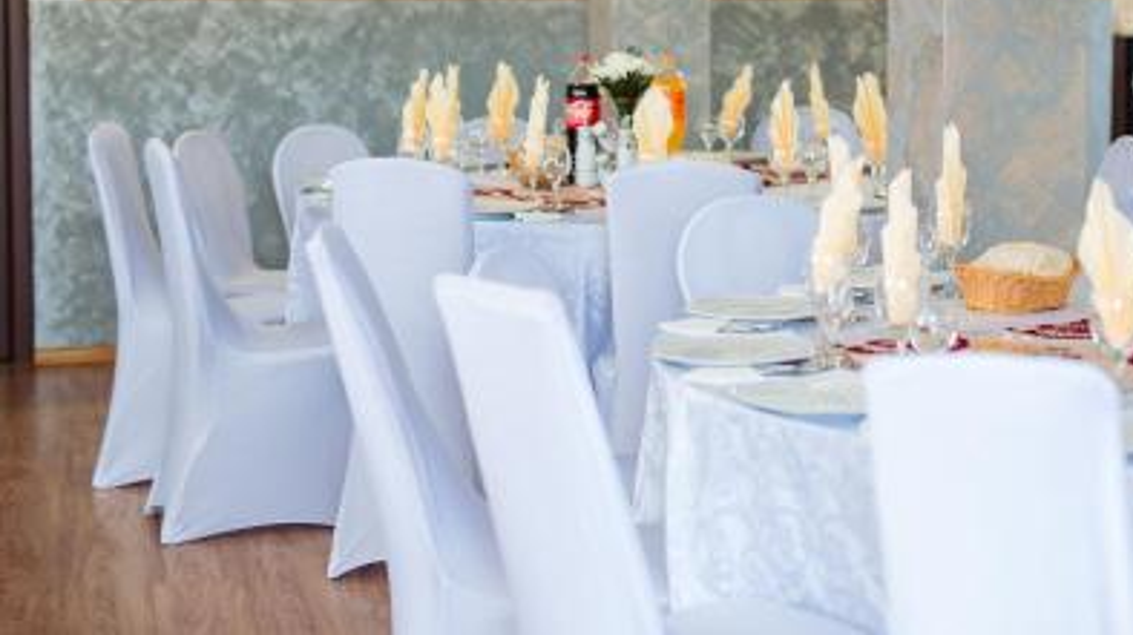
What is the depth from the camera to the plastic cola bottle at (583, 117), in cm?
648.4
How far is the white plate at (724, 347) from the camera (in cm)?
347.1
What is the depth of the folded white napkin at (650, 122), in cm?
628.9
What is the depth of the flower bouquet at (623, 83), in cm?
666.8
